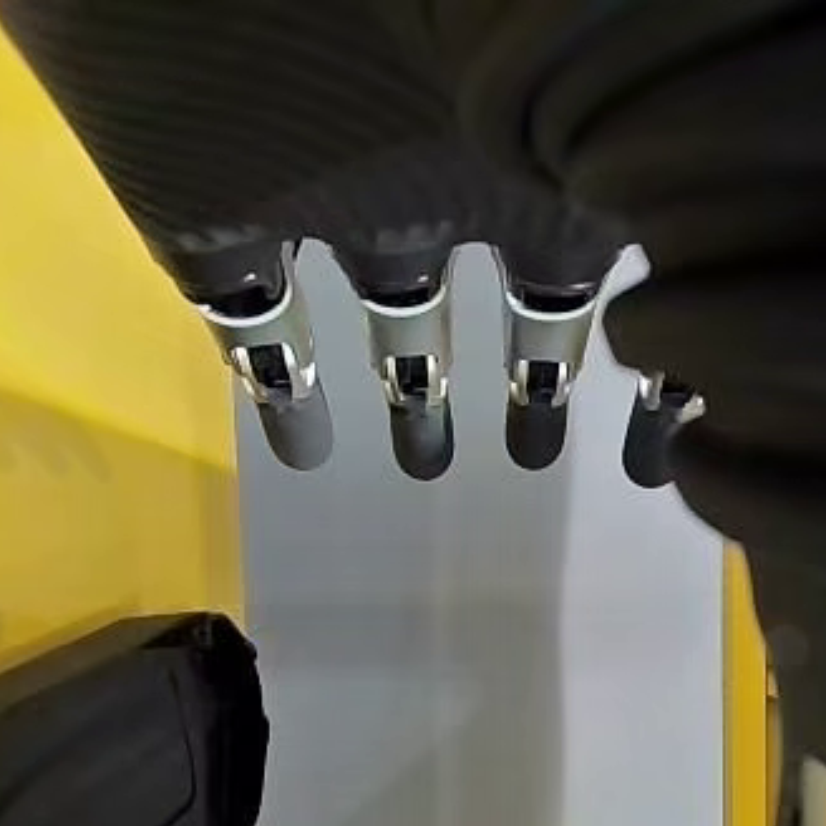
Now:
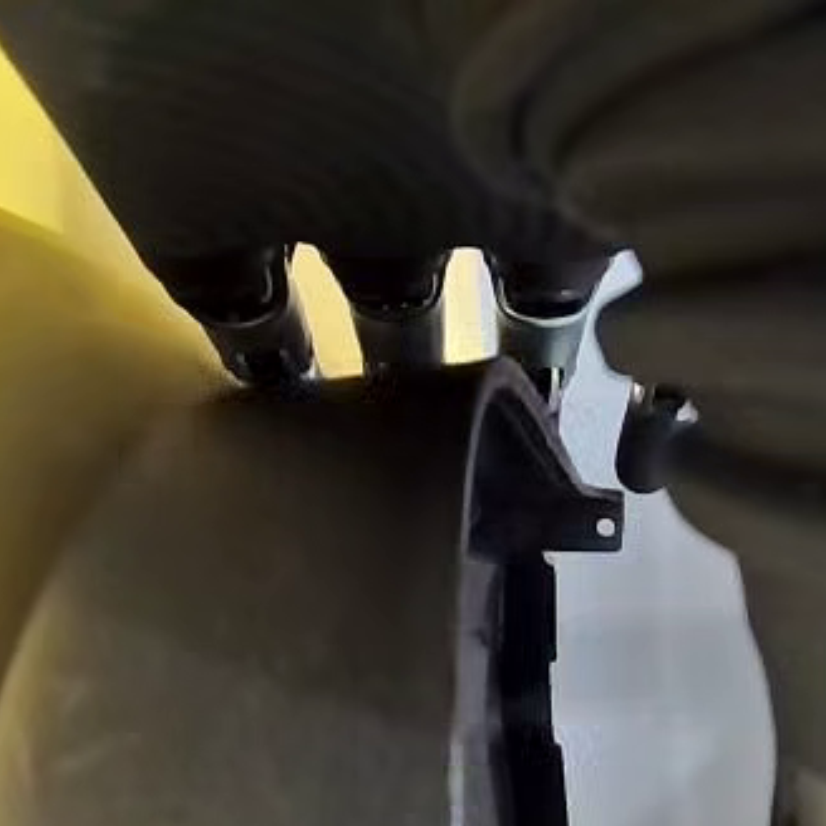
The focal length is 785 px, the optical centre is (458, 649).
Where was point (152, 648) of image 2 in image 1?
out of view
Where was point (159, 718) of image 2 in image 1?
out of view
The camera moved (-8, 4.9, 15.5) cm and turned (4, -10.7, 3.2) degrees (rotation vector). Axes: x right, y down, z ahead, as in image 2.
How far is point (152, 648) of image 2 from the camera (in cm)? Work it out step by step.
Match in image 1: out of view, so can't triangulate
Depth by eye ≈ 8.1 cm
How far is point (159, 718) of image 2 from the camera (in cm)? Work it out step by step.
Match in image 1: out of view, so can't triangulate
Depth by eye ≈ 7.8 cm
